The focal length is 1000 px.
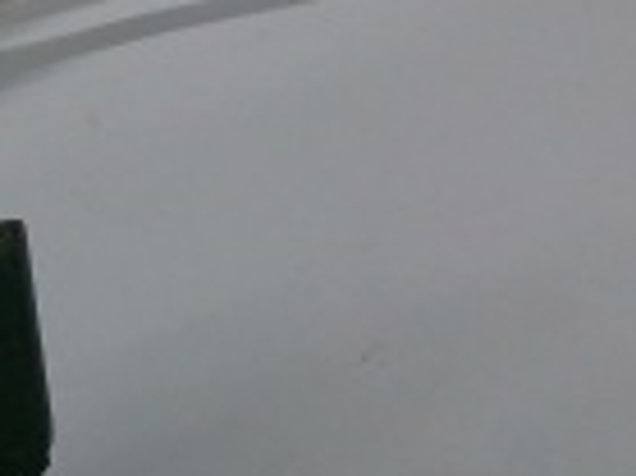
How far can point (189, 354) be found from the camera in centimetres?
18.6

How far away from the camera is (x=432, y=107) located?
0.748ft

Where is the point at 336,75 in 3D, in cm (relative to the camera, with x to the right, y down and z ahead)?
(0.5, -3.8, 23.2)

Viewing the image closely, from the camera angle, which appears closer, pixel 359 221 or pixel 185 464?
pixel 185 464

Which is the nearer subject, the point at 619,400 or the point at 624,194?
the point at 619,400

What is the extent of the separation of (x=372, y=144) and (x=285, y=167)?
0.067 ft

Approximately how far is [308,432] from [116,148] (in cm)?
7.5

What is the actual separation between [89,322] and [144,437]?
1.01 inches

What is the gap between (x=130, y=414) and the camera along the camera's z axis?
178 mm

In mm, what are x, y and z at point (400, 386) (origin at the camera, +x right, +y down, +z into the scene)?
(16, 28, 185)

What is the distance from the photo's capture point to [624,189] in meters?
0.216

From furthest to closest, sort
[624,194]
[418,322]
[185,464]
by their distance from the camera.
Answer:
[624,194], [418,322], [185,464]

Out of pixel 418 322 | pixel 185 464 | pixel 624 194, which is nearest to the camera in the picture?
pixel 185 464

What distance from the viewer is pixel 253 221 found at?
0.673 feet

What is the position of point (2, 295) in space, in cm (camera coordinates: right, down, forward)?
(-2.6, 0.5, 8.7)

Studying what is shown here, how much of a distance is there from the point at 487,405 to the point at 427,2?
4.41 inches

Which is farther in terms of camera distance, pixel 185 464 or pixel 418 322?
pixel 418 322

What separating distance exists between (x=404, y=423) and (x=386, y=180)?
0.188 feet

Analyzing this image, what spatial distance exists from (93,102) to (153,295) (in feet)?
0.168

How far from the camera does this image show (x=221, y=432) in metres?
0.177

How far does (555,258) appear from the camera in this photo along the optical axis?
0.671 feet

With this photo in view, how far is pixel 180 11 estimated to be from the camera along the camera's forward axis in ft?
0.790

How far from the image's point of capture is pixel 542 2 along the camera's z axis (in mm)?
253
